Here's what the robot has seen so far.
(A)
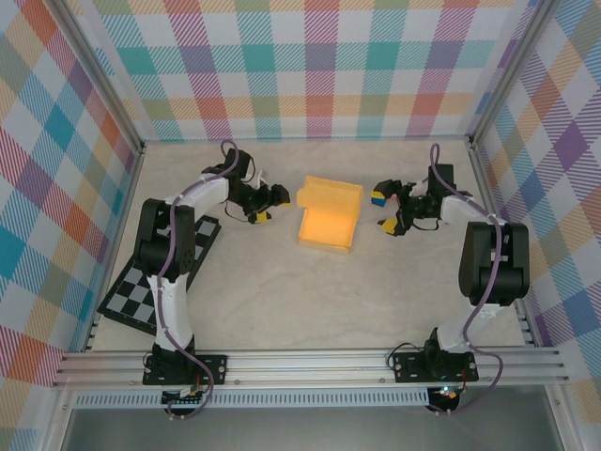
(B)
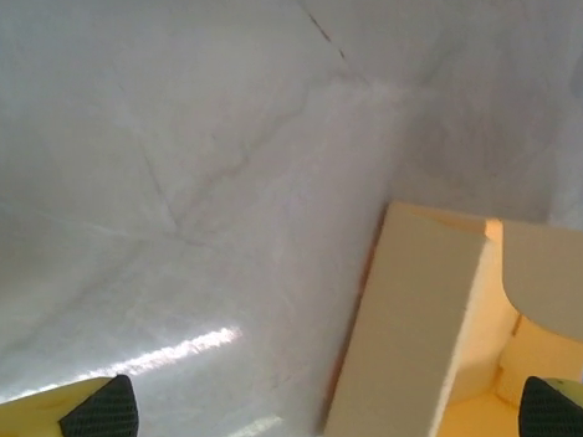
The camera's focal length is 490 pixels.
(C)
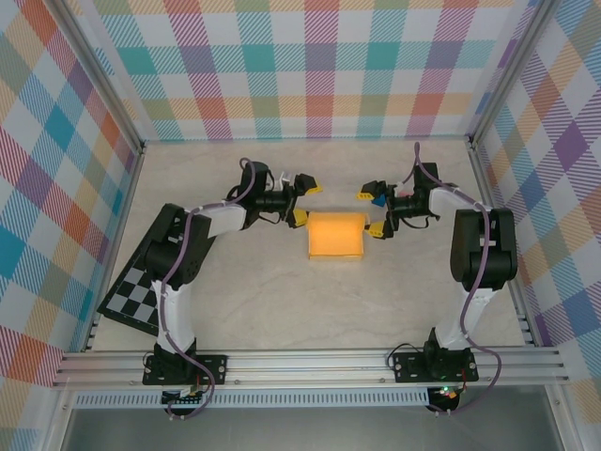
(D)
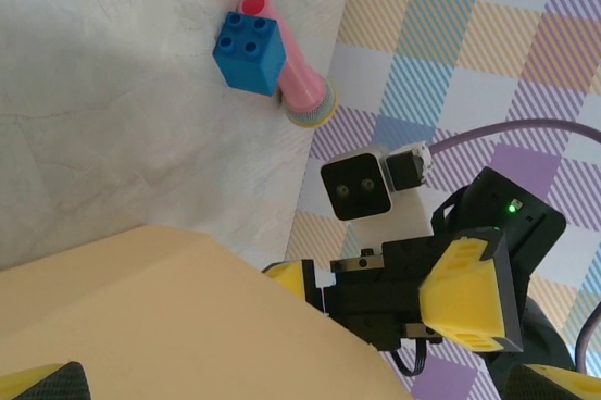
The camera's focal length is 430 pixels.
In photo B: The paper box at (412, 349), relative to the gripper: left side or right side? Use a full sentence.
Relative to my fingers, the paper box at (412, 349) is on my right.
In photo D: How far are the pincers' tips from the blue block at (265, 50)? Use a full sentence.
The straight-line distance between the gripper tips and the blue block at (265, 50) is 209 millimetres.
